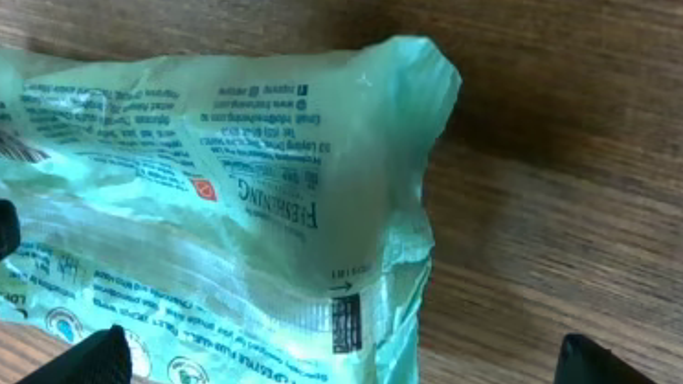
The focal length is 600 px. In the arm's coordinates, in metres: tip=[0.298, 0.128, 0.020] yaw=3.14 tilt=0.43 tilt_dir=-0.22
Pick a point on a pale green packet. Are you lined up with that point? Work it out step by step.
Pale green packet: at (210, 175)
Spot straight below the gripper: (345, 354)
Gap right in the image ≈ -0.029 m
Gap up in the image ≈ 0.024 m
Image right, in the arm's axes = (cos(yaw), sin(yaw)) = (cos(3.14), sin(3.14)) = (-1.000, 0.002)
Image up, in the arm's axes = (-sin(yaw), cos(yaw)) = (-0.002, -1.000)
Move = gap right · image right + gap up · image up = -0.029 · (-1.000, 0.002) + 0.024 · (-0.002, -1.000) = (0.029, -0.024) m
New position = tip + move = (0.298, 0.128) + (0.029, -0.024) = (0.327, 0.104) m
Distance to move = √(0.029² + (-0.024)²) = 0.038 m
Lined up (within 0.02 m)? 0.038 ≥ 0.02, so no
